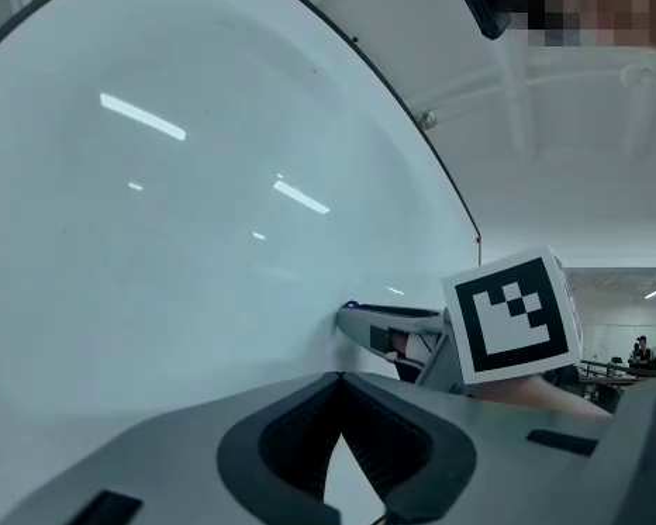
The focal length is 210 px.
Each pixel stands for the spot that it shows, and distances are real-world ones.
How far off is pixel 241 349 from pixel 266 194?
5.10 inches

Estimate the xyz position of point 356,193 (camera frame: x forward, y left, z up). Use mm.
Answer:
(257, -35, 86)

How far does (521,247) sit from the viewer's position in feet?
7.20

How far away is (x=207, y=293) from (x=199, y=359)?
1.90 inches

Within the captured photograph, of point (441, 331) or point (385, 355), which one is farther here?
point (385, 355)

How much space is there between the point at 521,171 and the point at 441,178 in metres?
3.38

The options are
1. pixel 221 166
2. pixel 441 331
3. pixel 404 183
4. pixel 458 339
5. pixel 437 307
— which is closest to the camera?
pixel 458 339

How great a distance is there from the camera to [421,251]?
0.37 metres

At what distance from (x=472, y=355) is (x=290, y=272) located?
15.2cm

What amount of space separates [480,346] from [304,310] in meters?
0.15

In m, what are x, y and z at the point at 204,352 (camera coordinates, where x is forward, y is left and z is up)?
(0.138, 0.090, -0.064)

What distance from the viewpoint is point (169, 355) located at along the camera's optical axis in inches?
4.79

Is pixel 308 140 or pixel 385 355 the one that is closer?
pixel 385 355

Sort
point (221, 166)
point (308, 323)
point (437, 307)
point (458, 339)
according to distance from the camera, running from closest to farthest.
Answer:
point (458, 339)
point (221, 166)
point (308, 323)
point (437, 307)

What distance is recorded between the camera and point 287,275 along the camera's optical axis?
188 mm

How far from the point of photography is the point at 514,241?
2.28m

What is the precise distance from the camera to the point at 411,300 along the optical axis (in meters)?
0.34

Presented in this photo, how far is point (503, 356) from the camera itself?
0.08 m

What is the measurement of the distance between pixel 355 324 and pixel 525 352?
0.14 metres

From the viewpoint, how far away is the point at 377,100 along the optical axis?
313 millimetres

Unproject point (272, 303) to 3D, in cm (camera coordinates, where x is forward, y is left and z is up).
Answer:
(17.6, 4.7, -3.4)

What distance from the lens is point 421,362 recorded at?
0.14m

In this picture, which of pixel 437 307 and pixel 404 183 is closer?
pixel 404 183
